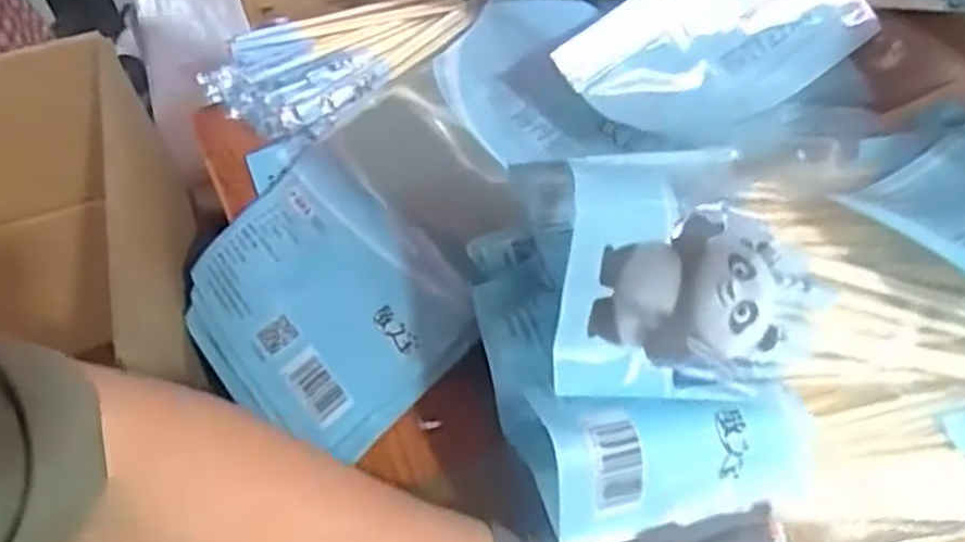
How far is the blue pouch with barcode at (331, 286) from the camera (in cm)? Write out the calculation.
Edges: (233, 220), (417, 402)
Real size ≈ 17.7 cm
Size in pixels = √((417 - 233)² + (402 - 220)²) = 259 px
Focal length ≈ 820 px
Depth = focal length · real size / size in pixels = 820 · 17.7 / 259 = 56.0 cm
